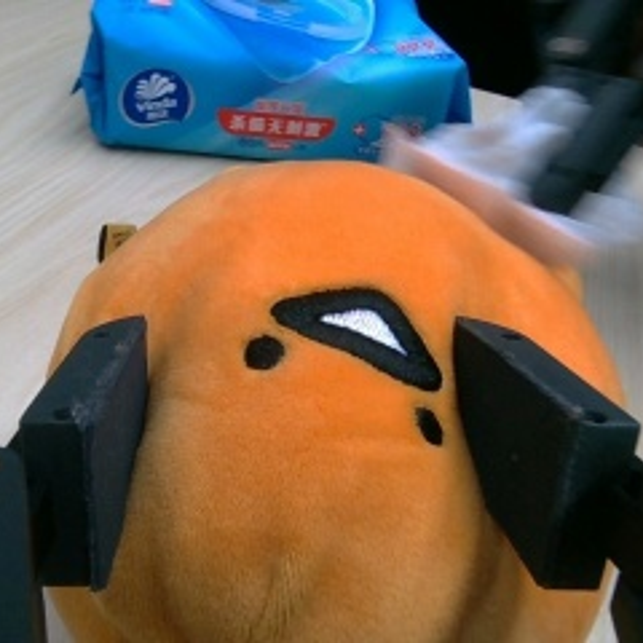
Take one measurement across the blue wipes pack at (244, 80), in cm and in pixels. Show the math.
Real span ≈ 19.6 cm
Endpoints: (79, 80), (467, 80)
Span in the image = 467 - 79 = 388 px
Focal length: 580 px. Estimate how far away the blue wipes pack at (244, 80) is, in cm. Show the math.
Distance from the camera = focal length · real span / span in the image = 580 · 19.6 / 388 = 29.3 cm
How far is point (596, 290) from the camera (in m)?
0.26
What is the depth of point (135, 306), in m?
0.10
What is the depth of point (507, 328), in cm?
9.6
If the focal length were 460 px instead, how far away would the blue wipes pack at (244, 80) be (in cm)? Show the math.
Distance from the camera = focal length · real span / span in the image = 460 · 19.6 / 388 = 23.2 cm
